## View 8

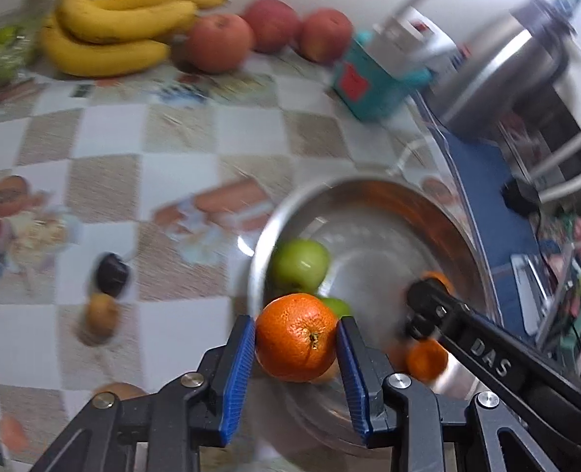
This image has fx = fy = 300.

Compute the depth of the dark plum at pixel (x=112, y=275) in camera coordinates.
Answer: 17.4 centimeters
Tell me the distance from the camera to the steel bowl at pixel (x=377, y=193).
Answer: 26.7 centimeters
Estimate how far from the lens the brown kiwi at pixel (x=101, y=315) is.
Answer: 15.8 centimeters
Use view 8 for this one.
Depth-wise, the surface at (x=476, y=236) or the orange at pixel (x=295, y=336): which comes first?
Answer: the orange at pixel (x=295, y=336)
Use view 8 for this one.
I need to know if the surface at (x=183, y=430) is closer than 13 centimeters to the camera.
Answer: yep
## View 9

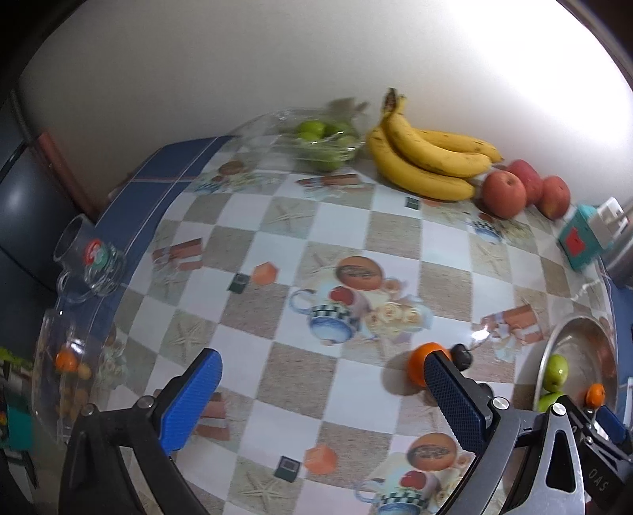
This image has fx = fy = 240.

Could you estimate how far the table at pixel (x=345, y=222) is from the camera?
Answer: 29.4 centimeters
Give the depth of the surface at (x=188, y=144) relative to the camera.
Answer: 46.2 centimeters
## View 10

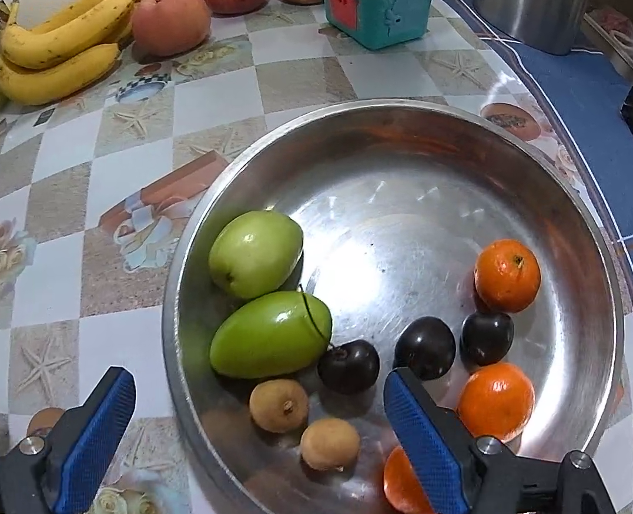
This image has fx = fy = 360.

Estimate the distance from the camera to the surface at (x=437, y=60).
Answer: 26.1 centimeters
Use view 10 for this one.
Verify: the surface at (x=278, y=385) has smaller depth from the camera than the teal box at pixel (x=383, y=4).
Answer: yep
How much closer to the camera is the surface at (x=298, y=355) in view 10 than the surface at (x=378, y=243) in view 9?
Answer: 12.9 centimeters
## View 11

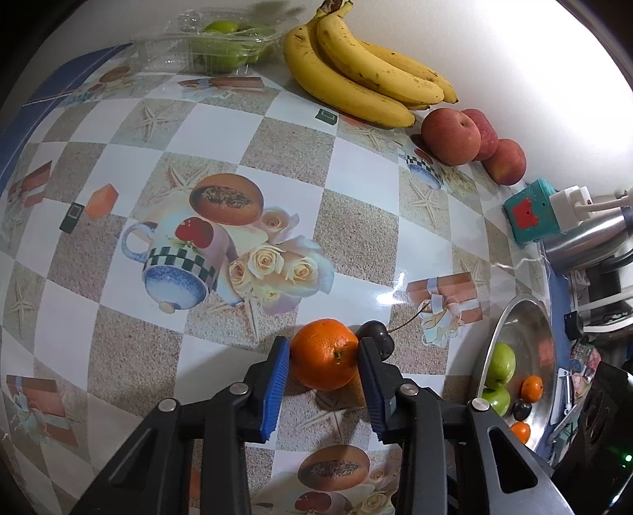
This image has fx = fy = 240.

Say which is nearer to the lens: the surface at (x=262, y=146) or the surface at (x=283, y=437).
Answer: the surface at (x=283, y=437)
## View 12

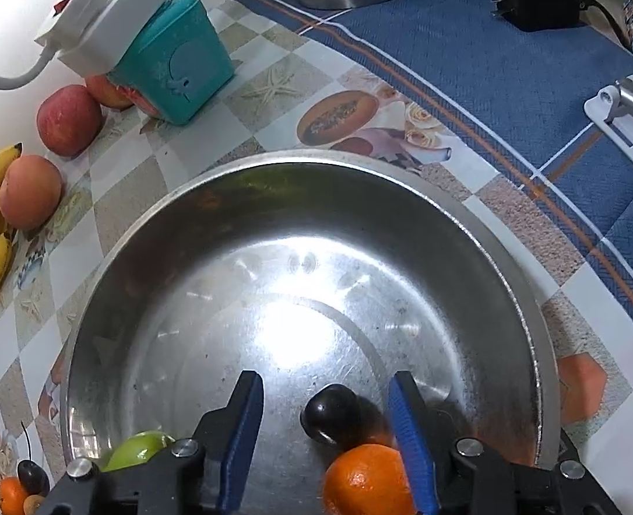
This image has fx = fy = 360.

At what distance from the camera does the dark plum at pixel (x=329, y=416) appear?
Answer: 12.0 centimeters
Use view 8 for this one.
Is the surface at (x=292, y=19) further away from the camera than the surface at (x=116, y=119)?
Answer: yep
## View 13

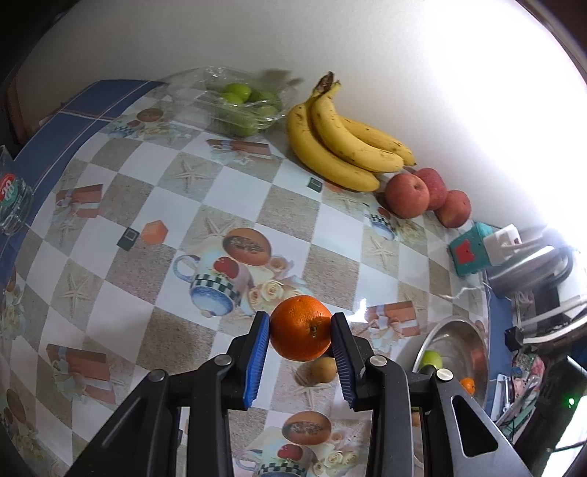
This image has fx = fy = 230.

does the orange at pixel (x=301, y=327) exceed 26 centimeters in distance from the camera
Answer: nope
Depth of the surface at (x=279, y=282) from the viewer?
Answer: 23.3 centimeters
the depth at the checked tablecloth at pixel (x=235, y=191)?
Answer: 25.4 centimeters
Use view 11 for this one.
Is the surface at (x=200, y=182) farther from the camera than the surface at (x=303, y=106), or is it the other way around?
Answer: the surface at (x=303, y=106)
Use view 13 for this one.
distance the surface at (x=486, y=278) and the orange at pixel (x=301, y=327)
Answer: 53.2 centimeters
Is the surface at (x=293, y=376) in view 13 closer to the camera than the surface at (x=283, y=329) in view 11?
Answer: nope
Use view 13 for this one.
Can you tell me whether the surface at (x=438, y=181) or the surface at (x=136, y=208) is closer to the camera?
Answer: the surface at (x=136, y=208)
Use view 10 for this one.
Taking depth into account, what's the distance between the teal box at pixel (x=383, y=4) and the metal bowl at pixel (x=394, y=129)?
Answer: 11.8 centimeters
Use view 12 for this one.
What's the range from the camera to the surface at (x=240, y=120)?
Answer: 23.4 centimeters
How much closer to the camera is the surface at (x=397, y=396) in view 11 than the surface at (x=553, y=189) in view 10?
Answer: 10.2 centimeters
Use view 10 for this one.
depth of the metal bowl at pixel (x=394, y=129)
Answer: 20.2 centimeters
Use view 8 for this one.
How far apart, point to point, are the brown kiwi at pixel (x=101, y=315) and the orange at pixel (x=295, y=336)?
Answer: 12.9 centimeters
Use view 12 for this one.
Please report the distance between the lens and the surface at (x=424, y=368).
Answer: 13.9 centimeters
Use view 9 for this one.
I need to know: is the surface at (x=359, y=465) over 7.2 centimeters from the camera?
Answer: yep
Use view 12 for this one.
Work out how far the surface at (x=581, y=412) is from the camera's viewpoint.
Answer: 11.0 centimeters
